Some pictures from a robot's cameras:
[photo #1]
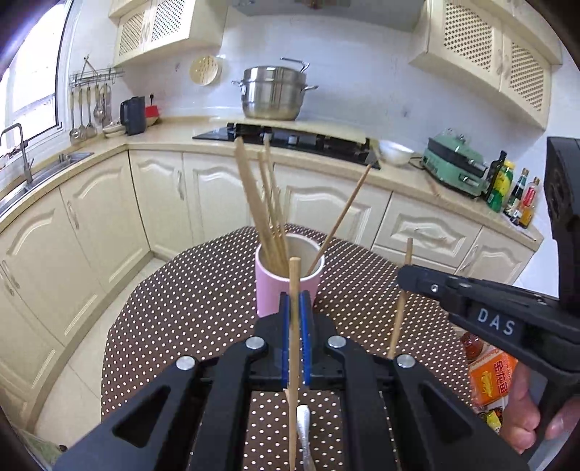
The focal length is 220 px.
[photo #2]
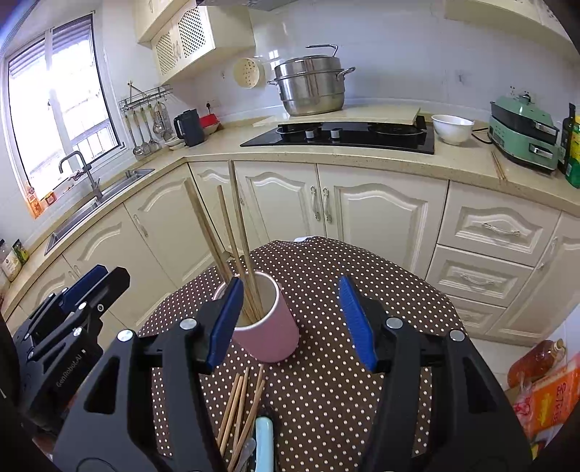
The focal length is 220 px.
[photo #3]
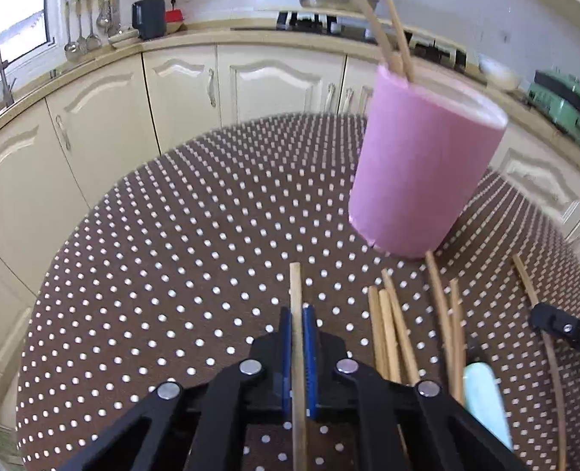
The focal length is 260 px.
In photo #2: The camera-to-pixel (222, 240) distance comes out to 147.4 cm.
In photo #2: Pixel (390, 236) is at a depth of 69.3 cm.
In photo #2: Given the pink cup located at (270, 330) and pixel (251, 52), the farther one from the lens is pixel (251, 52).
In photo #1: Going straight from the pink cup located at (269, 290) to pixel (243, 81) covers 92.2 cm.
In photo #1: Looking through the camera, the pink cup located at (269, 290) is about 25.5 cm away.
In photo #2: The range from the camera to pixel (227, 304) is 9.4 cm.
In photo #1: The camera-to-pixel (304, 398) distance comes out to 22.5 cm.
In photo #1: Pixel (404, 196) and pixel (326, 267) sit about 44.5 cm from each other.
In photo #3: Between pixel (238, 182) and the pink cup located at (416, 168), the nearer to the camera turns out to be the pink cup located at (416, 168).
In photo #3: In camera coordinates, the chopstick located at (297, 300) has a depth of 13.1 cm.
